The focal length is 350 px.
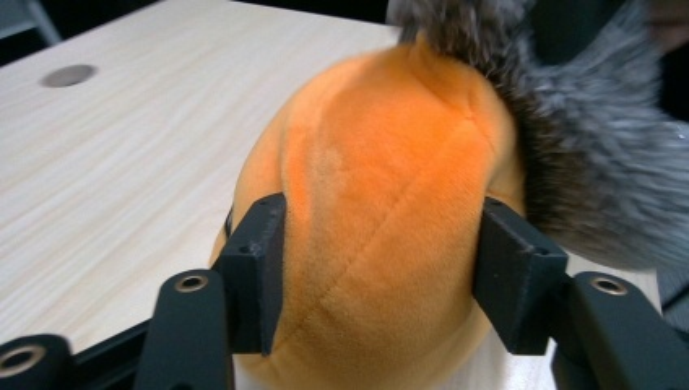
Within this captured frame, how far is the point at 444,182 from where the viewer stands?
0.083 meters

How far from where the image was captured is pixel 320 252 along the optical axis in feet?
0.278

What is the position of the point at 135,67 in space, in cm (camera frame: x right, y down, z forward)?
(-22.1, -13.5, 37.0)

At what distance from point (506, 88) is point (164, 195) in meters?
0.223

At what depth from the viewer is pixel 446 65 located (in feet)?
0.296

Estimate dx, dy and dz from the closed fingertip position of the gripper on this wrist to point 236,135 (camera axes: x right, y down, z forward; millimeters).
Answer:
(-97, -56, 172)

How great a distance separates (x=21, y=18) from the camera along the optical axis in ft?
4.919

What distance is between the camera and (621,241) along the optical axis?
108mm

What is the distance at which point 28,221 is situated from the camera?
0.227 metres

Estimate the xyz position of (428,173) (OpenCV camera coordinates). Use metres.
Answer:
(0.020, -0.005, 0.084)

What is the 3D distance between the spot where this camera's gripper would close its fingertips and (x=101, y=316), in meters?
0.162

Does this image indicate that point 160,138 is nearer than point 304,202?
No

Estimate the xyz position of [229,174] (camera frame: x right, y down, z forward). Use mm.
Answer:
(-83, -15, 254)

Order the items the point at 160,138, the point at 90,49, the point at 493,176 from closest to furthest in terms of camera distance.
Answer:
the point at 493,176, the point at 160,138, the point at 90,49

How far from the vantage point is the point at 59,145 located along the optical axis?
281mm

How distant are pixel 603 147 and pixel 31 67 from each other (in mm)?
508

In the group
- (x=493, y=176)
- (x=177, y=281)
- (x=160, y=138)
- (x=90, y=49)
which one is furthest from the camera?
(x=90, y=49)

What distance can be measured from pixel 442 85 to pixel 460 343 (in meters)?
0.070

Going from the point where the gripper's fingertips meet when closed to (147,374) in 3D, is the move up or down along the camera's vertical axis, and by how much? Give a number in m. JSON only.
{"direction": "down", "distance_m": 0.016}

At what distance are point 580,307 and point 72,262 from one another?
0.248m

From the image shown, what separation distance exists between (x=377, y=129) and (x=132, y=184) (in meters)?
0.225

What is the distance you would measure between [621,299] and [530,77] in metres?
0.064

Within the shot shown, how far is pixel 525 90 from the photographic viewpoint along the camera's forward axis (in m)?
0.100

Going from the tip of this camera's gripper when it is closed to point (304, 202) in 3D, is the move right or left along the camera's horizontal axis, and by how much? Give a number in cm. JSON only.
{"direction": "left", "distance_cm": 2.0}

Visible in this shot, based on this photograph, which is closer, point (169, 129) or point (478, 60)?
point (478, 60)

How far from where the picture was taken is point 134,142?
282 millimetres

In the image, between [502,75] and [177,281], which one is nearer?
[177,281]
